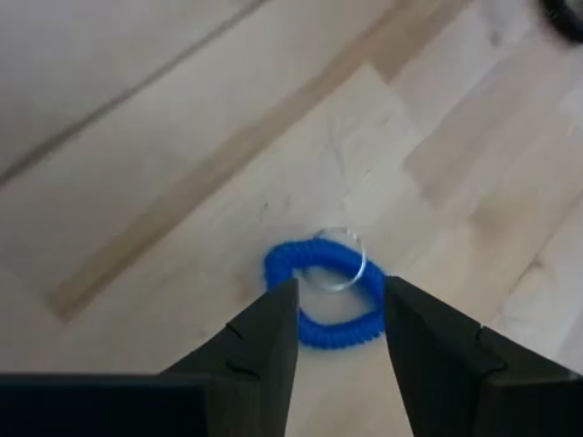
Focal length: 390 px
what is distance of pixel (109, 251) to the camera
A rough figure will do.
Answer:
132 millimeters
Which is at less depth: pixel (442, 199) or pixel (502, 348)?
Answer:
Pixel (502, 348)
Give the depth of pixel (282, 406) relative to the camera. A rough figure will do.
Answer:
76 millimeters
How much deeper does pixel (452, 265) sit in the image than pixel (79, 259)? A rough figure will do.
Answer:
52 millimeters
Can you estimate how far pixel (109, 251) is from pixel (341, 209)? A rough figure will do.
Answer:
88 millimeters
